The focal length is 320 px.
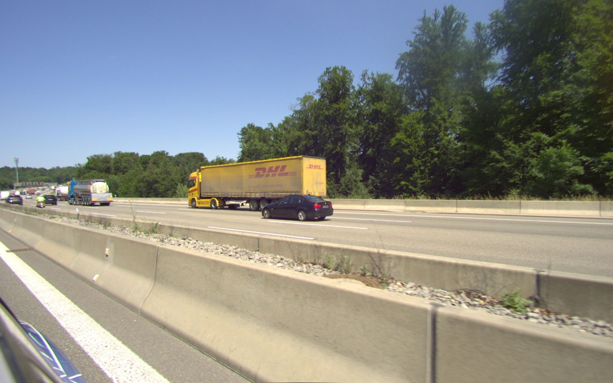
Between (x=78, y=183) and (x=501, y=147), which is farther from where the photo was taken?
(x=78, y=183)

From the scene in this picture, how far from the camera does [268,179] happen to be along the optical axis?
24.6m

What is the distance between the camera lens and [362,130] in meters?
67.9

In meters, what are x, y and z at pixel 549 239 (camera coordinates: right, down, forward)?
(7.44, 1.43, 9.58)

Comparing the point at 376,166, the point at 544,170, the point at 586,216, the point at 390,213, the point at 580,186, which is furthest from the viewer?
the point at 376,166

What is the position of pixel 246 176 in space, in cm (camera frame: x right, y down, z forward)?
(-461, -115, 2648)

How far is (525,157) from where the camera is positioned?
33.9 m

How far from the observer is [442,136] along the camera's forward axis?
47.2 m

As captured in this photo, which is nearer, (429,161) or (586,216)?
(586,216)

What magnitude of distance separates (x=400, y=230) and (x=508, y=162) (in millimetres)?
29892

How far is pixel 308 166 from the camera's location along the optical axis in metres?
21.8

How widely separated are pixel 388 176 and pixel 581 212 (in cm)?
3805

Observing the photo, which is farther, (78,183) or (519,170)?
(78,183)

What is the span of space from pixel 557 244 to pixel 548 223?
722 cm

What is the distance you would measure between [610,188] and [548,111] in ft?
41.3

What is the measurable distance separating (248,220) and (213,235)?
6.33m

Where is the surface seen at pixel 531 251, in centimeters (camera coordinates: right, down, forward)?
(560, 145, 775)

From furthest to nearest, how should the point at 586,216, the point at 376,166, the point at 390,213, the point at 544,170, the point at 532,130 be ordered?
1. the point at 376,166
2. the point at 532,130
3. the point at 544,170
4. the point at 390,213
5. the point at 586,216

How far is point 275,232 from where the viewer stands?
12.4 m

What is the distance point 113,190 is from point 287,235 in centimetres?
3902

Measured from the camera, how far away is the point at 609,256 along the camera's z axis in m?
7.13

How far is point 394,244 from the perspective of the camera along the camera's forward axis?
9.07 meters

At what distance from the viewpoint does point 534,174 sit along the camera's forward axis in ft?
110
